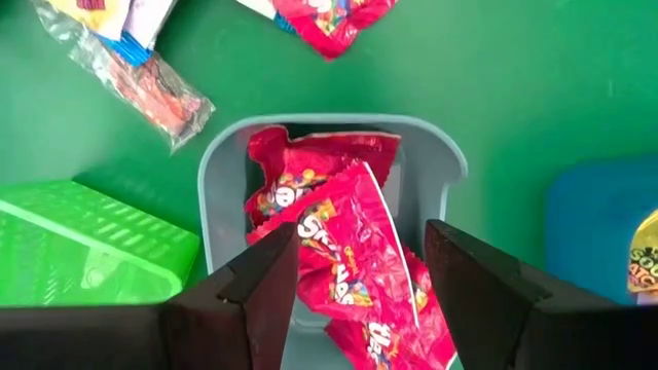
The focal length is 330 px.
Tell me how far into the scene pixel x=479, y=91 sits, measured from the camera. Around 7 inches
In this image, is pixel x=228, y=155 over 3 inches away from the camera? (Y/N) Y
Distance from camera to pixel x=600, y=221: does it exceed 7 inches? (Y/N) N
